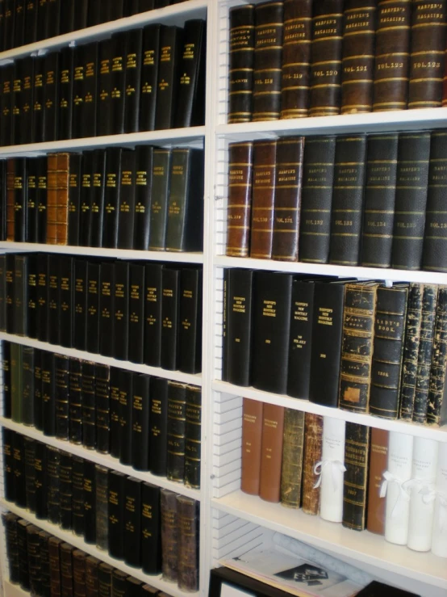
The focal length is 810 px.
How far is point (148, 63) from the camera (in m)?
1.800
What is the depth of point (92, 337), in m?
2.011
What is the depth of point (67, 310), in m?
2.056
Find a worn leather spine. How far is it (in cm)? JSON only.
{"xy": [387, 351], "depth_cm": 153.8}
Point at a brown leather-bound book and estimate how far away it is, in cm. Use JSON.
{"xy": [288, 198], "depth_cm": 162.6}
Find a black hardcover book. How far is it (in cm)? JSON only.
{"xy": [327, 343], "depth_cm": 160.9}
